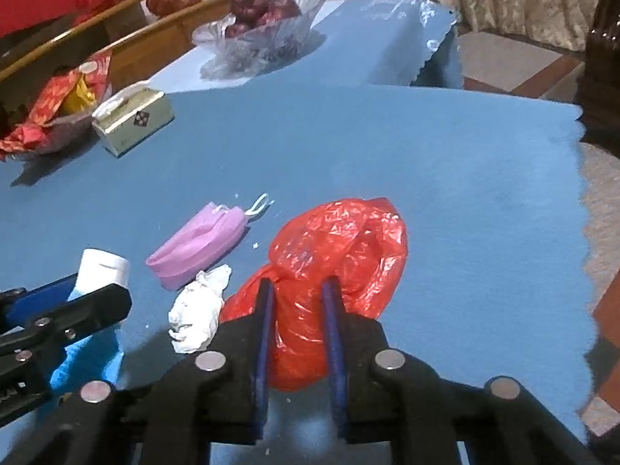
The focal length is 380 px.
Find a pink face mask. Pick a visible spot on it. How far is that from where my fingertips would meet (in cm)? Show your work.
Where the fingertips would meet: pixel (301, 295), depth ≈ 12.9 cm
Pink face mask: pixel (203, 243), depth ≈ 29.5 cm
Forward = object depth − fingertip depth = 29.5 − 12.9 = 16.6 cm
Right of the fingertips ≈ -7.7 cm
Down from the fingertips ≈ 0.5 cm
Total distance = √(forward² + right² + down²) = √(16.6² + (-7.7)² + 0.5²) = 18.3 cm
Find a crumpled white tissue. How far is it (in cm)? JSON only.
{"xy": [200, 307], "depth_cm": 24.9}
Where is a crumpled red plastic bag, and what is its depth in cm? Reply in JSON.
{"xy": [338, 258], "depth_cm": 13.6}
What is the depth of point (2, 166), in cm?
74.9
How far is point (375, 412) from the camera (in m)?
0.06
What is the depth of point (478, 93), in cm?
38.7
